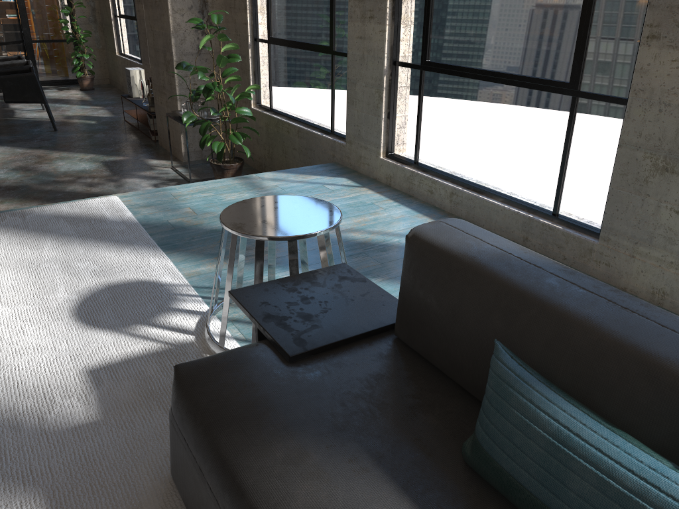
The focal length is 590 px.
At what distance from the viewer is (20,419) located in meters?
1.82

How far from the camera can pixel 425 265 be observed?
1.43m

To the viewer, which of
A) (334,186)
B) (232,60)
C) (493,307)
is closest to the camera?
(493,307)

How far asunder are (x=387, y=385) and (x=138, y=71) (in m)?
7.59

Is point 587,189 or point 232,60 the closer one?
point 587,189

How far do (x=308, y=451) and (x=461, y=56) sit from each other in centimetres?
279

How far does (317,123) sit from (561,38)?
2500 mm

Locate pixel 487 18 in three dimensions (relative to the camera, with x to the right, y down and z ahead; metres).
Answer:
(0.80, -1.27, 3.15)

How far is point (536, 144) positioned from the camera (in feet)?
10.0

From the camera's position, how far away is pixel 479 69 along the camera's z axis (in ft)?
10.7

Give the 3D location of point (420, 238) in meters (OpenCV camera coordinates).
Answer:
(0.20, -0.04, 1.46)

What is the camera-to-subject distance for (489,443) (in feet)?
3.49

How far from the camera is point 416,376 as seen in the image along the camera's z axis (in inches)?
56.7

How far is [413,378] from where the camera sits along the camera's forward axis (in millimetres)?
1435

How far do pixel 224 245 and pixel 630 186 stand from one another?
5.78ft

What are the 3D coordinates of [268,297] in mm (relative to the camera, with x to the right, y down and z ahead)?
(-211, 128, 1761)

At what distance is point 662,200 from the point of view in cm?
246

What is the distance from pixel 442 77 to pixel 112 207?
216 cm

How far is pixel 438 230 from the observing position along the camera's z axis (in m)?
1.47

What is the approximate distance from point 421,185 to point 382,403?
2.65 metres

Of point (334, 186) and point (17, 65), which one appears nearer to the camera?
point (334, 186)

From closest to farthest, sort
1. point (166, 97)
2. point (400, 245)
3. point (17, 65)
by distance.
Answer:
point (400, 245) < point (166, 97) < point (17, 65)

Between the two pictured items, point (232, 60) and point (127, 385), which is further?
point (232, 60)
